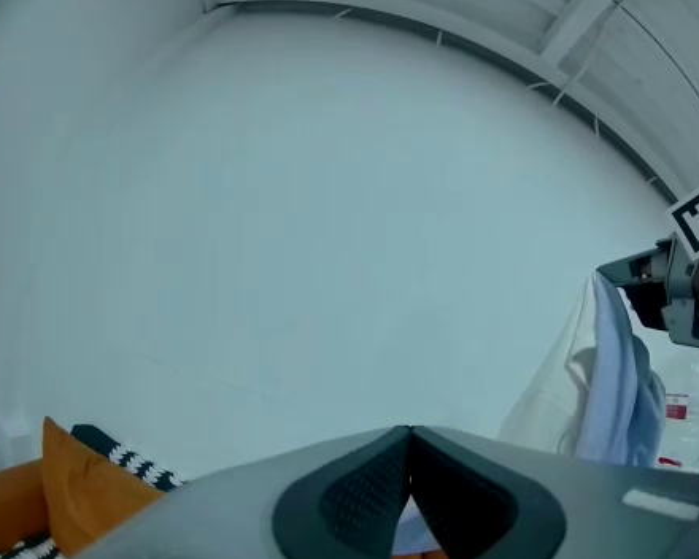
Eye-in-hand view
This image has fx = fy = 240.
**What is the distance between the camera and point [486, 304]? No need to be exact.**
Roughly 62 centimeters

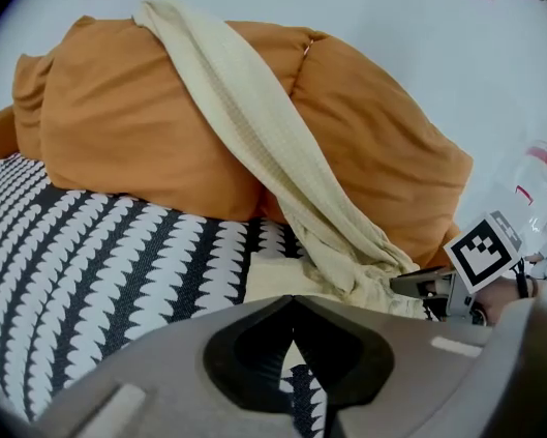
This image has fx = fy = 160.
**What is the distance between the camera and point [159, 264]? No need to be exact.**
Roughly 17 centimeters

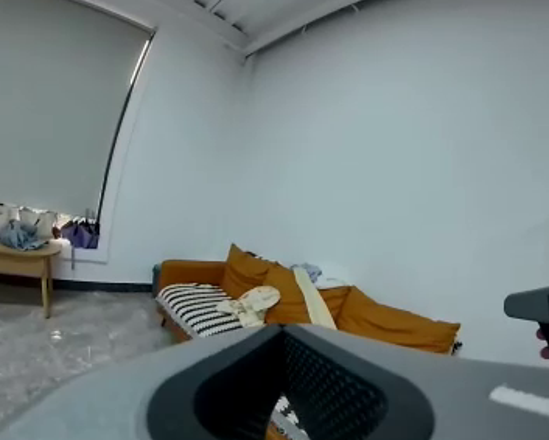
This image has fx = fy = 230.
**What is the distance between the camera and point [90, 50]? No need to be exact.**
Roughly 154 centimeters

